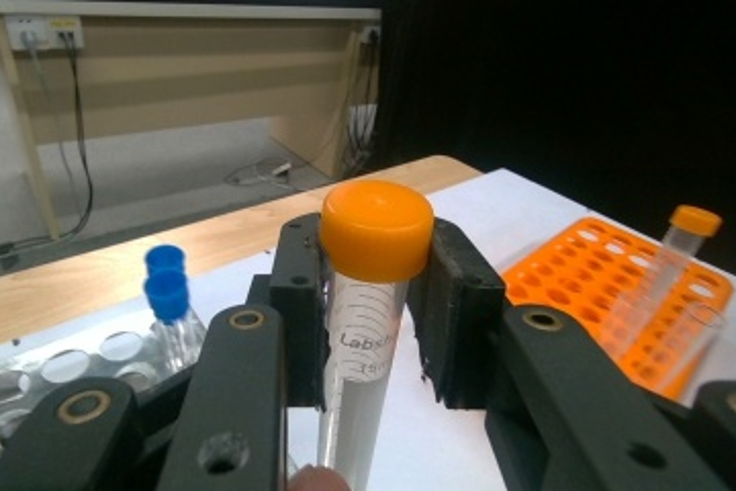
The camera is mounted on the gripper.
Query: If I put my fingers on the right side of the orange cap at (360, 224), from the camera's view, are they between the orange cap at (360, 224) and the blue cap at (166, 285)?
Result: no
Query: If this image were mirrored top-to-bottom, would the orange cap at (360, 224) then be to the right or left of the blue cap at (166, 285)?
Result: right
